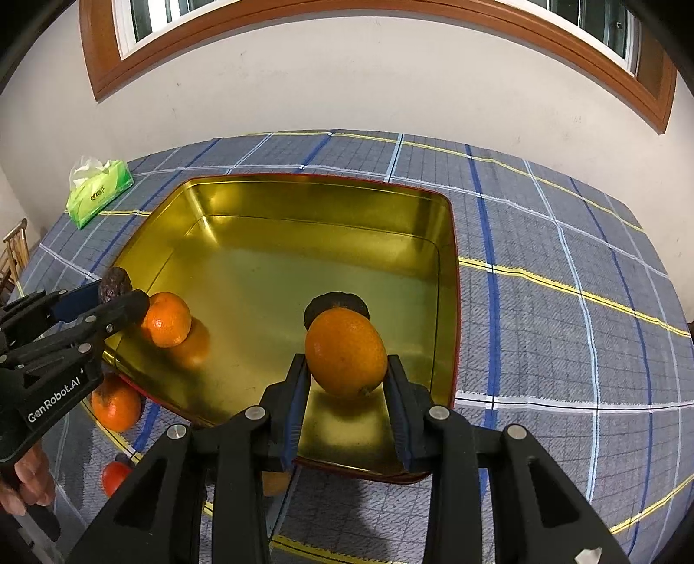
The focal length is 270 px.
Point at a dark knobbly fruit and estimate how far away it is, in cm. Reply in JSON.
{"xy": [116, 275], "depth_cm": 12.2}
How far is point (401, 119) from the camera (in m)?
0.432
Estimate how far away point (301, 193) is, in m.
0.203
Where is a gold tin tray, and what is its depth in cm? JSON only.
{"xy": [247, 249], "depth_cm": 21.2}
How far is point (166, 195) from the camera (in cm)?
28.8
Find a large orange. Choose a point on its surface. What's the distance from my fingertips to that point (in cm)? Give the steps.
Where the fingertips would meet: pixel (346, 367), depth ≈ 12.9 cm
Large orange: pixel (345, 351), depth ≈ 10.0 cm
Forward = object depth − fingertip depth = 10.0 − 12.9 = -2.9 cm
Right of the fingertips ≈ -0.1 cm
Down from the fingertips ≈ -1.5 cm
Total distance = √(forward² + right² + down²) = √((-2.9)² + (-0.1)² + (-1.5)²) = 3.3 cm
